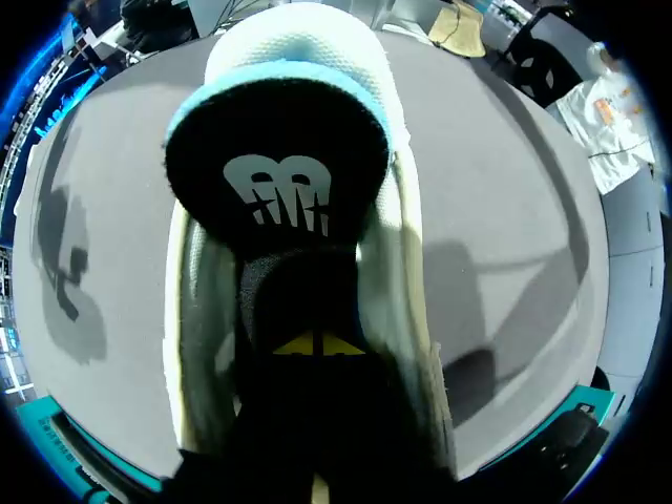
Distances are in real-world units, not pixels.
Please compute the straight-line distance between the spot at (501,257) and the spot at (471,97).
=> roughly 20.6 centimetres
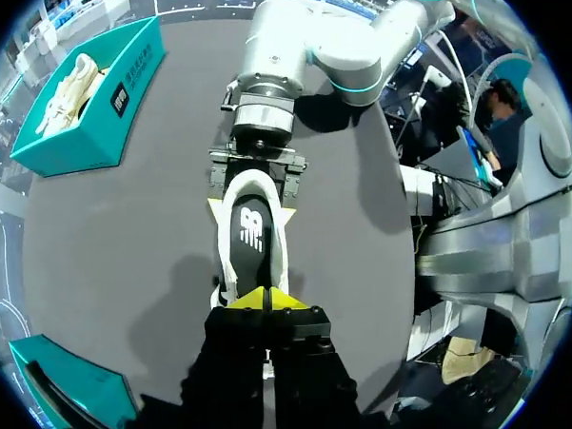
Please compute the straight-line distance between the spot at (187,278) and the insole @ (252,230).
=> roughly 12.9 centimetres
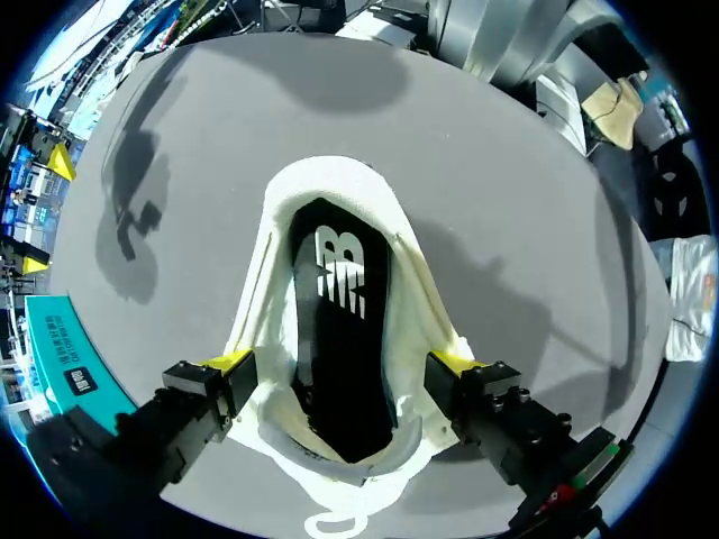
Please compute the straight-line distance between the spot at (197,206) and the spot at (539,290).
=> roughly 35.2 centimetres
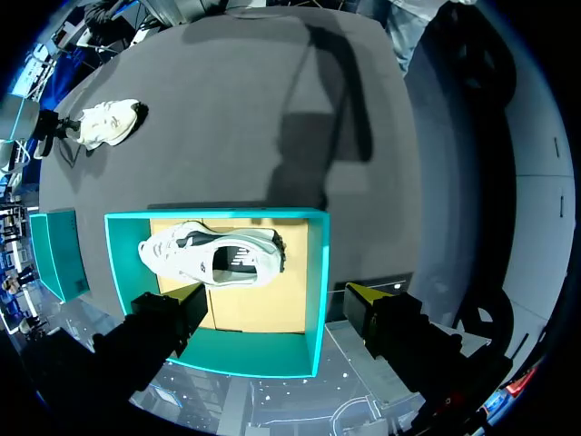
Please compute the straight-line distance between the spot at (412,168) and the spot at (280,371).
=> roughly 51.3 centimetres
